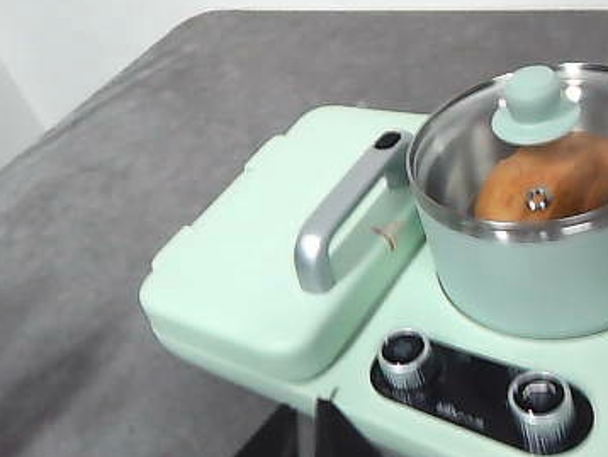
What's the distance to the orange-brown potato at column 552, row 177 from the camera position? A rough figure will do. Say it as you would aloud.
Four hundred thirty-two millimetres.
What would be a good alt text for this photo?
A mint-green countertop cooking appliance with a closed lid on the left and a covered pot on the right, on a gray surface.
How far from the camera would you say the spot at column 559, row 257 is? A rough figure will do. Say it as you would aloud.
Four hundred nine millimetres.
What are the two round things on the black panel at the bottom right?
They are silver control knobs with black tops.
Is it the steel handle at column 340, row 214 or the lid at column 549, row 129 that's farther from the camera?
The steel handle.
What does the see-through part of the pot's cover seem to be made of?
It seems to be made of clear glass.
